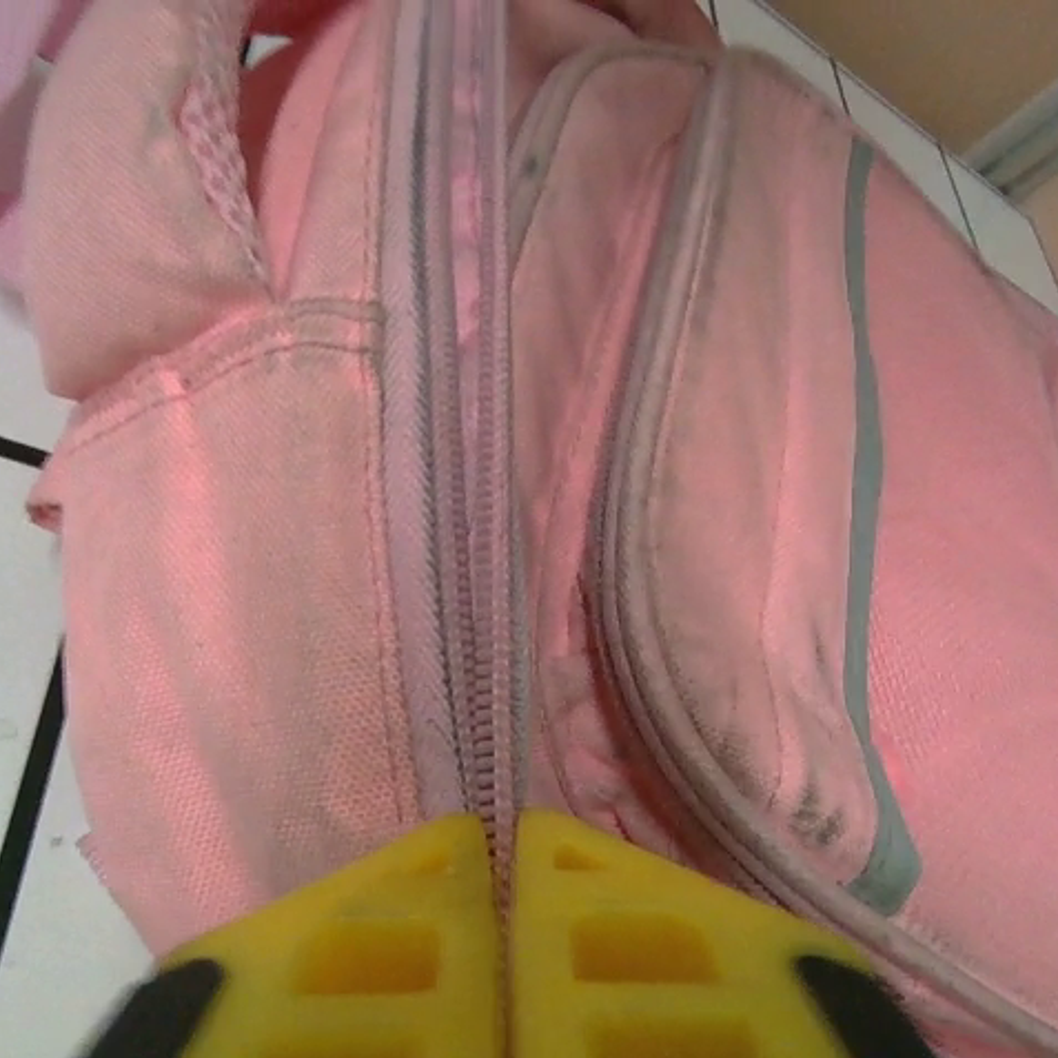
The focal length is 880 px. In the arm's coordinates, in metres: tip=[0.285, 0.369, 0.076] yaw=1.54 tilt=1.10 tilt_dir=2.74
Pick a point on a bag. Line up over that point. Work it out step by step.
Bag: at (560, 438)
Spot straight below the gripper: (258, 924)
Gap right in the image ≈ 0.023 m
Gap up in the image ≈ 0.072 m
Image right, in the arm's axes = (cos(yaw), sin(yaw)) = (cos(1.54), sin(1.54)) = (0.031, 1.000)
Image up, in the arm's axes = (-sin(yaw), cos(yaw)) = (-1.000, 0.031)
Move = gap right × image right + gap up × image up = 0.023 × (0.031, 1.000) + 0.072 × (-1.000, 0.031) = (-0.071, 0.025) m
Goal = tip + move = (0.285, 0.369) + (-0.071, 0.025) = (0.214, 0.394) m
Length of the move = √((-0.071)² + 0.025²) = 0.075 m
Lined up before the move (within 0.02 m)? 0.075 ≥ 0.02, so no
